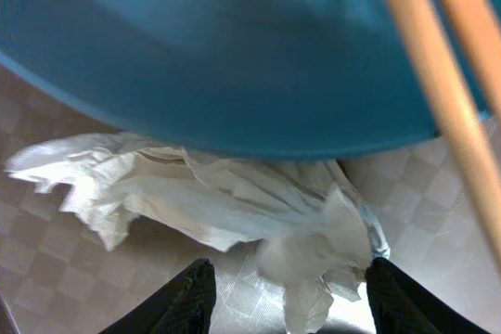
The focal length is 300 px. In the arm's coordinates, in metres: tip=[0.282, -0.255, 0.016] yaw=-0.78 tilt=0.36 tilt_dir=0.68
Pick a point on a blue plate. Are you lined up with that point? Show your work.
Blue plate: at (274, 79)
Spot straight below the gripper: (284, 263)
Offset right in the image ≈ -0.004 m
Offset up in the image ≈ 0.062 m
Image right, in the arm's axes = (cos(yaw), sin(yaw)) = (cos(-0.78), sin(-0.78)) = (0.711, -0.703)
Image up, in the arm's axes = (-sin(yaw), cos(yaw)) = (0.703, 0.711)
Move = offset right * image right + offset up * image up = -0.004 * (0.711, -0.703) + 0.062 * (0.703, 0.711) = (0.041, 0.047) m
Goal = tip + move = (0.282, -0.255) + (0.041, 0.047) = (0.323, -0.208) m
Distance to move = sqrt(0.041^2 + 0.047^2) = 0.062 m
Lined up (within 0.02 m)? 0.062 >= 0.02, so no
